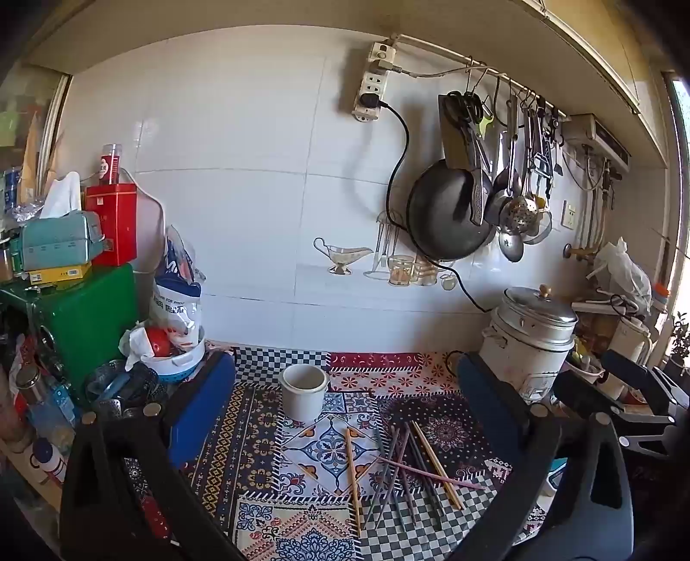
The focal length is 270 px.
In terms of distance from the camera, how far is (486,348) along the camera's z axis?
0.606m

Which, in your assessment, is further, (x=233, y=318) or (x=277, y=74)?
(x=233, y=318)

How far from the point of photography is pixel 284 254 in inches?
22.72

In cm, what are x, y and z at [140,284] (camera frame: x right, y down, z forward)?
(-53.3, 1.7, 53.9)

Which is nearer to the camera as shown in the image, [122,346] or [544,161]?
[122,346]

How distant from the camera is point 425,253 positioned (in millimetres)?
592

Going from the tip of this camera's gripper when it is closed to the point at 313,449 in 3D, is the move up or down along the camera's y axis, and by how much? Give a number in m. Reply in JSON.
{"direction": "down", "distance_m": 0.277}

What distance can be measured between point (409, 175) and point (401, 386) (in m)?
0.510

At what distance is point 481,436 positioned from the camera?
1.473ft

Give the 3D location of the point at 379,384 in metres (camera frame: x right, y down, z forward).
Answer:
(0.085, 0.266, 0.622)

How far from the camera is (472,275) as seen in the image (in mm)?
654

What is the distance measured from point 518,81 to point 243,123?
2.259ft

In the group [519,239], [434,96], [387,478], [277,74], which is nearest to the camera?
[387,478]

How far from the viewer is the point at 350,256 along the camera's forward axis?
0.598m

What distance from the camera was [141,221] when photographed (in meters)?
0.498

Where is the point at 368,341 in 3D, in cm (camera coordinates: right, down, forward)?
(6.0, 16.4, 67.3)

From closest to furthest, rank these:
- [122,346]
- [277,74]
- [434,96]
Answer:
[122,346] → [277,74] → [434,96]

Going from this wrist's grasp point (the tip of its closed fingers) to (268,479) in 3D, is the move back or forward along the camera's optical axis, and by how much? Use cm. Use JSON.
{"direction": "forward", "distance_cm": 19.7}

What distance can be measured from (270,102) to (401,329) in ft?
2.086

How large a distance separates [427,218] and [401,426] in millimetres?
441

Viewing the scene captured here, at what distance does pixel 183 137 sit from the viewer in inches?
18.04

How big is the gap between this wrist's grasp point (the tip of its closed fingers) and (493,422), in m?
0.080

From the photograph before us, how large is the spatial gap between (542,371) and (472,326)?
10.52 inches

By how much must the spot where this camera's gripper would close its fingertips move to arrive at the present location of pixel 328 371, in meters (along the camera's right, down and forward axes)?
(-0.044, 0.204, 0.516)

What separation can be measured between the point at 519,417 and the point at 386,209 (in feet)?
1.795

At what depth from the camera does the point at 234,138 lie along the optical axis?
48.1 centimetres

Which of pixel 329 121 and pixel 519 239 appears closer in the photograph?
pixel 329 121
